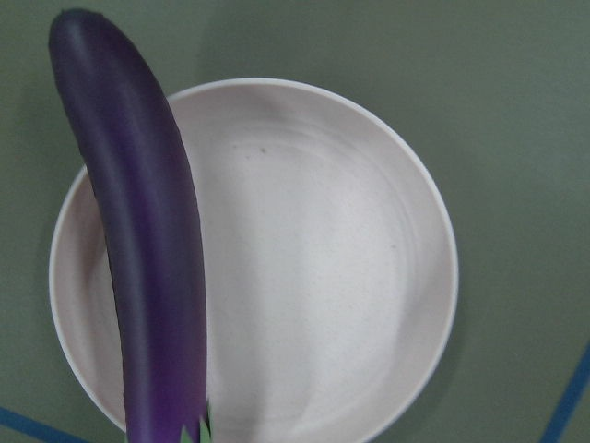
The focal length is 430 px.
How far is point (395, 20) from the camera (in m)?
0.220
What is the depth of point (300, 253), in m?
0.225
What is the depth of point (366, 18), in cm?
22.0
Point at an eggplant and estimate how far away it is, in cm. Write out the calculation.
Pixel: (115, 103)
Edge pixels: (104, 231), (197, 212)
Size in the image = √((197 − 104)² + (231 − 212)²) = 95 px
Actual size ≈ 3.6 cm
Distance = focal length × actual size ÷ size in the image = 430 × 3.6 ÷ 95 = 16.3 cm
